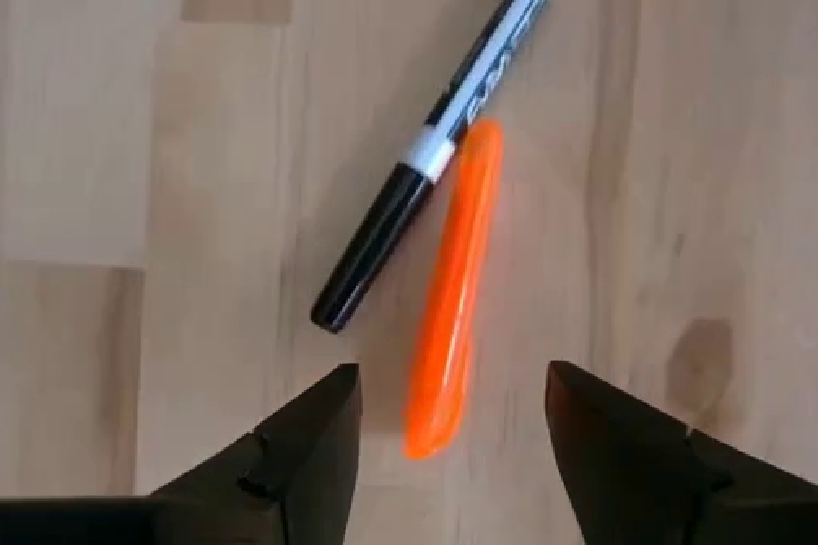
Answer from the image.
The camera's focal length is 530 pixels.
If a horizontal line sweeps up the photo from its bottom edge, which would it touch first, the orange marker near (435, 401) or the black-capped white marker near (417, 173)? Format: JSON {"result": "the orange marker"}
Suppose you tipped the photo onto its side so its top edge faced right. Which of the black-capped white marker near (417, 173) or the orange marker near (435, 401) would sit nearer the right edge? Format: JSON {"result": "the black-capped white marker"}
